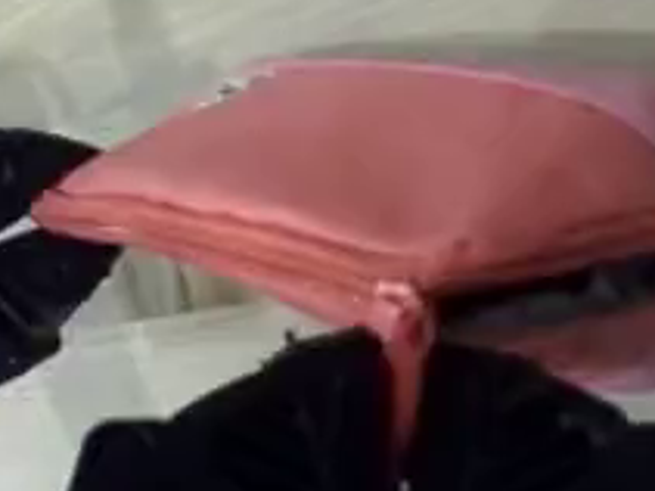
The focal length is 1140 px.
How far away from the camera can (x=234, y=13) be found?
0.439 metres

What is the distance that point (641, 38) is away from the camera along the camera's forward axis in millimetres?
332

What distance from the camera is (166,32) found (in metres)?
0.465

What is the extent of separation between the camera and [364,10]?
15.64 inches

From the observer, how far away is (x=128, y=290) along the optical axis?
1.671ft

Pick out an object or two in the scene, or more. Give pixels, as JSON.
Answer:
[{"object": "bag", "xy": [383, 181]}]

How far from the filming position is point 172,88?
1.536 ft

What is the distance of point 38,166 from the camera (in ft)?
1.208

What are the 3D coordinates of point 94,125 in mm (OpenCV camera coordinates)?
(-101, -52, 504)

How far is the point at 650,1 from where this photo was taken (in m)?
0.328
